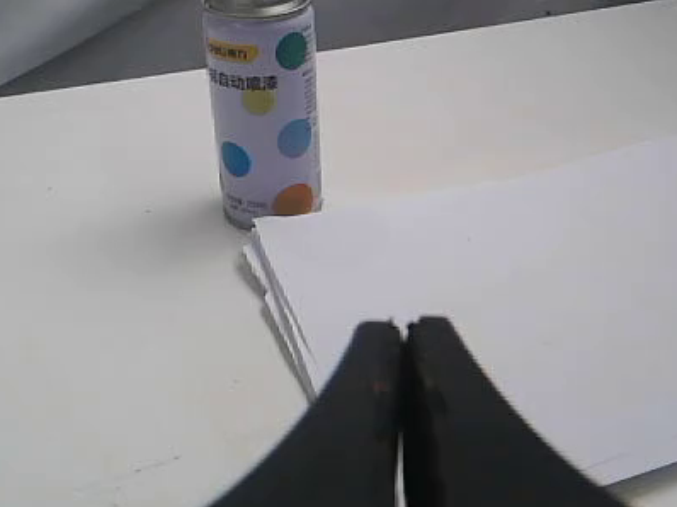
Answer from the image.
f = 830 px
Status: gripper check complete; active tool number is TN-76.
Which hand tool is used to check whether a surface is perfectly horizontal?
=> A spirit level
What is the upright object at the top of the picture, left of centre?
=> A spray paint can
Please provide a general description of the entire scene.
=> A stack of white sheets, apparently paper, lies on a pale tabletop, with a light-coloured spray can decorated with coloured dots standing behind its left corner. The dark fingers of a gripper extend into view from the bottom edge. The top of the can is cut off by the edge of the photograph.
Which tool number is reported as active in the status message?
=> The active tool number is TN-76.
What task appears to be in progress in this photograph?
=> The gripper appears to be positioned over a stack of white sheets, possibly in order to handle them.
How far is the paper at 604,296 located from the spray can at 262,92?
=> 207 millimeters
